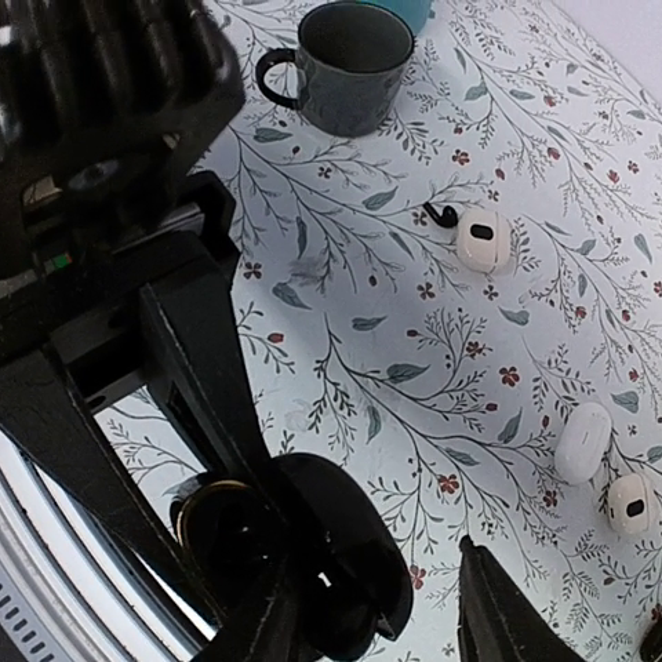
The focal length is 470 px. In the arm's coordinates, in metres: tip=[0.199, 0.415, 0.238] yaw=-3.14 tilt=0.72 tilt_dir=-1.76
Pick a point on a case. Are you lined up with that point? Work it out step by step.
Case: at (324, 566)
Spot straight below the gripper: (380, 569)
Offset right in the picture ≈ -0.012 m
Offset up in the picture ≈ 0.000 m
Picture right, in the arm's axes = (cos(yaw), sin(yaw)) = (cos(-3.14), sin(-3.14)) = (-1.000, -0.002)
Picture up, in the arm's axes = (-sin(yaw), cos(yaw)) = (0.002, -1.000)
Move = offset right × picture right + offset up × picture up = -0.012 × (-1.000, -0.002) + 0.000 × (0.002, -1.000) = (0.012, 0.000) m
Goal = tip + move = (0.199, 0.415) + (0.012, 0.000) = (0.211, 0.415) m
Distance to move = √(0.012² + 0.000²) = 0.012 m
Lined up (within 0.02 m)? 0.012 < 0.02, so yes
